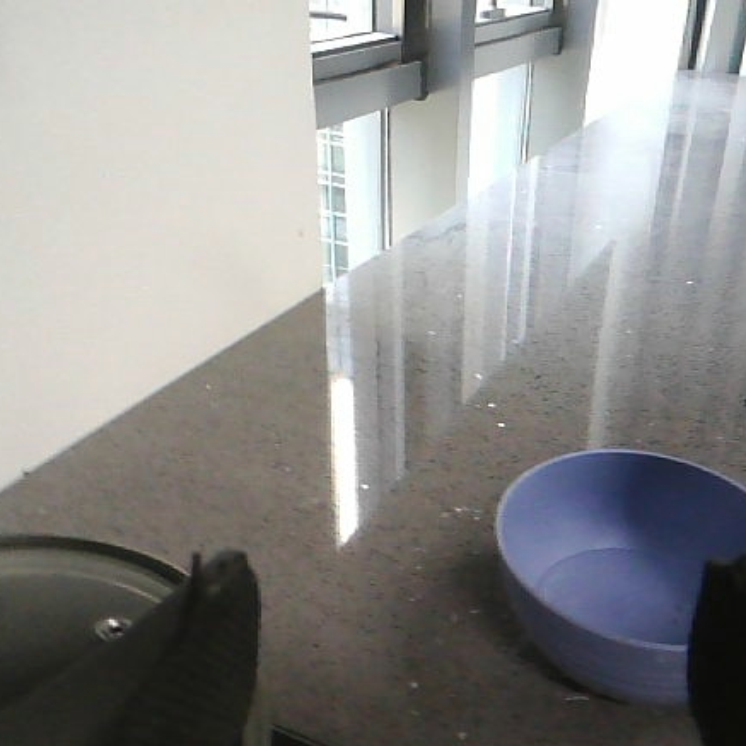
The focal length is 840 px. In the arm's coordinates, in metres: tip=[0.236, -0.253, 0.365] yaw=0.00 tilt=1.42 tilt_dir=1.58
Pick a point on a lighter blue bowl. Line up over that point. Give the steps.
Lighter blue bowl: pixel (610, 533)
Spot straight below the gripper: below the picture
Offset right in the picture ≈ 0.072 m
Offset up in the picture ≈ 0.292 m
Picture right, in the arm's axes = (cos(yaw), sin(yaw)) = (cos(0.00), sin(0.00)) = (1.000, 0.000)
Picture up, in the arm's axes = (-sin(yaw), cos(yaw)) = (0.000, 1.000)
Move = offset right · picture right + offset up · picture up = 0.072 · (1.000, 0.000) + 0.292 · (0.000, 1.000) = (0.072, 0.292) m
New position = tip + move = (0.236, -0.253) + (0.072, 0.292) = (0.308, 0.039) m
Length of the move = √(0.072² + 0.292²) = 0.301 m
Lined up before moving (within 0.02 m)? 0.301 ≥ 0.02, so no
